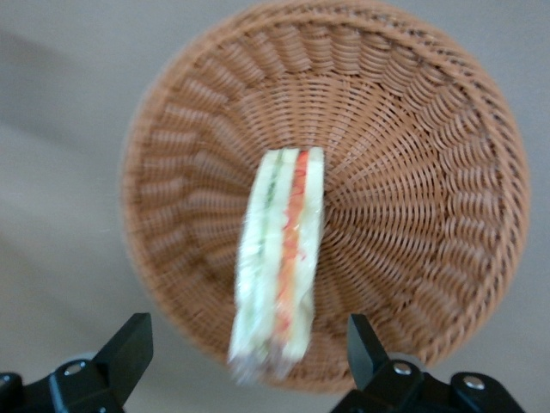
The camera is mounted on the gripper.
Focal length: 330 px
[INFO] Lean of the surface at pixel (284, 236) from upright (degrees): 57°
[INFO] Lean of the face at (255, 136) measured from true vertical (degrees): 84°
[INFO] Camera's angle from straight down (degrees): 16°
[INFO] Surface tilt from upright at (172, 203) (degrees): 30°
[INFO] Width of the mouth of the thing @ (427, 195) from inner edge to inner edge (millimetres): 271 mm
